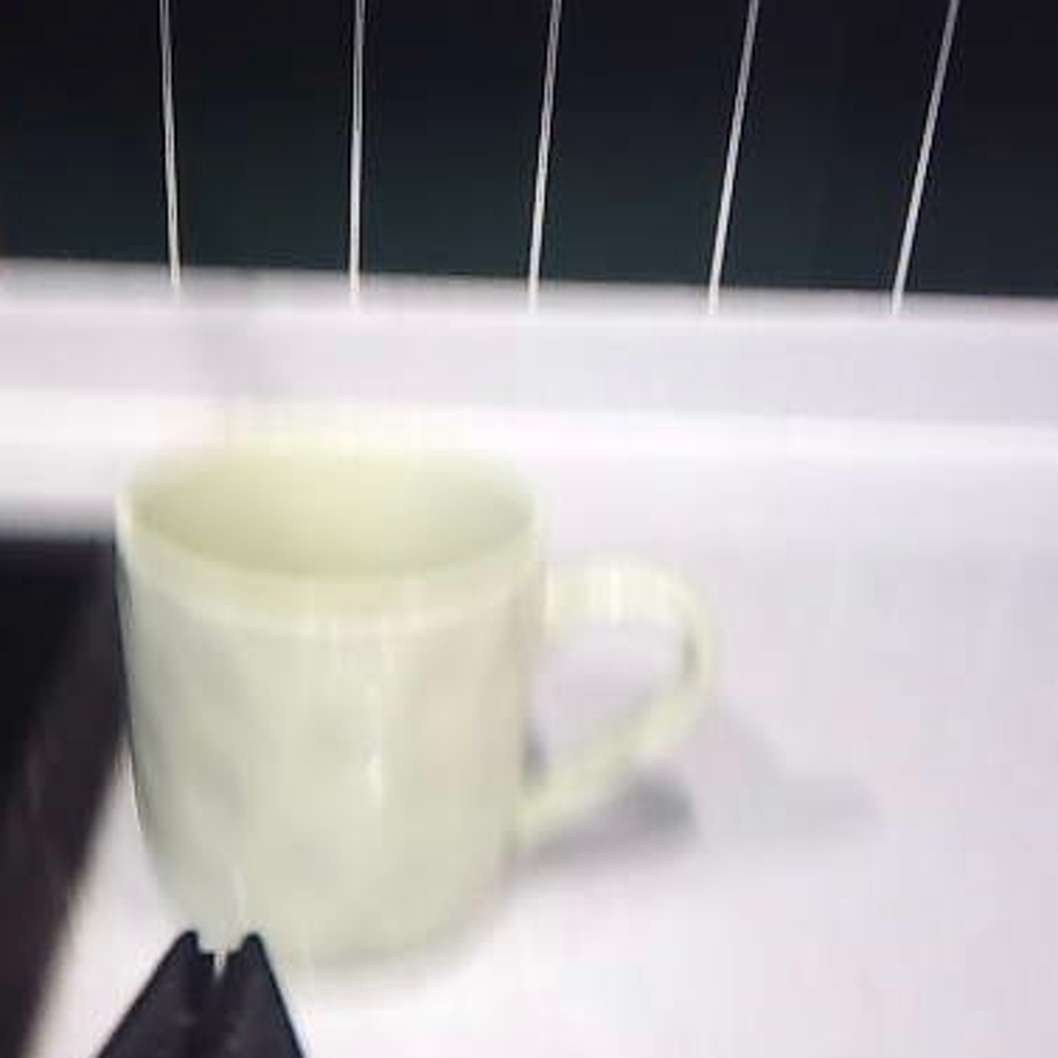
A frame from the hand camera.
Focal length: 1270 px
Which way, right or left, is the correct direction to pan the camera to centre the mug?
Left
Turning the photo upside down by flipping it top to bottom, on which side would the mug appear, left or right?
Left
